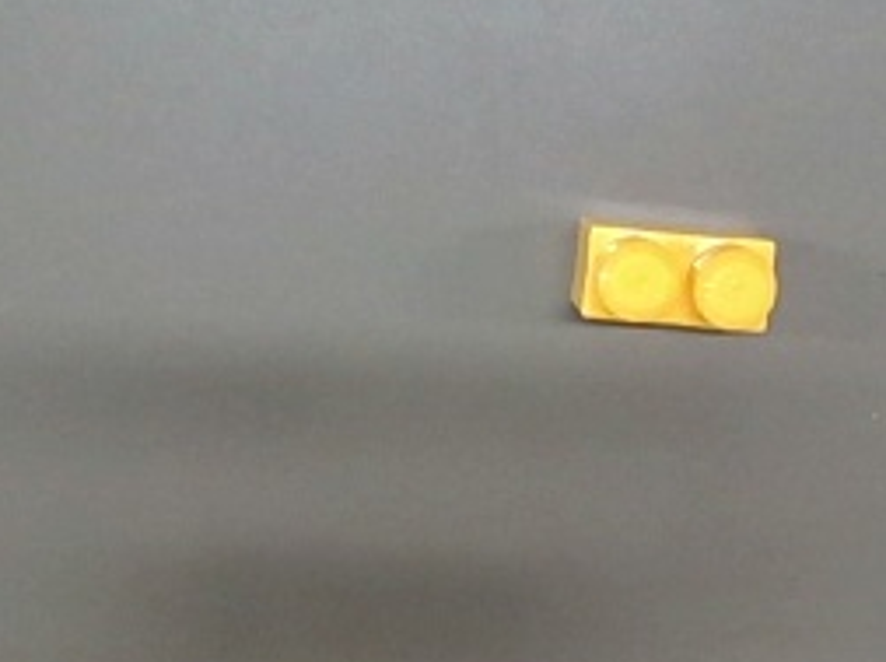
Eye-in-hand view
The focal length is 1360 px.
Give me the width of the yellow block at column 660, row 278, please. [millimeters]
Looks like 30 millimeters.
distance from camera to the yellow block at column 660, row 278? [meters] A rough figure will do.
Estimated at 0.44 meters.
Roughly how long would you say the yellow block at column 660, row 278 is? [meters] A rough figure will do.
It's 0.07 meters long.
